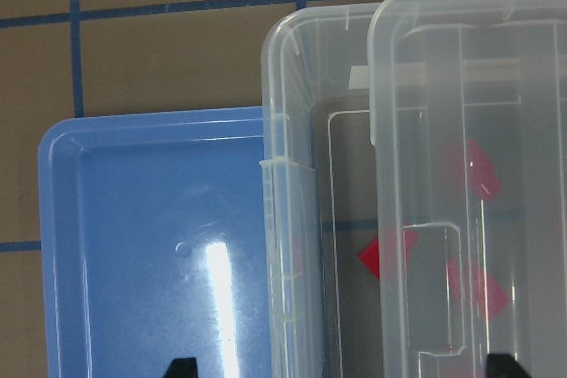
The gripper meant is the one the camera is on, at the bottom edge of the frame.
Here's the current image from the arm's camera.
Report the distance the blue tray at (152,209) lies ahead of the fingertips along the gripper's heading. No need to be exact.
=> about 33 cm
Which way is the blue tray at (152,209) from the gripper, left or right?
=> left
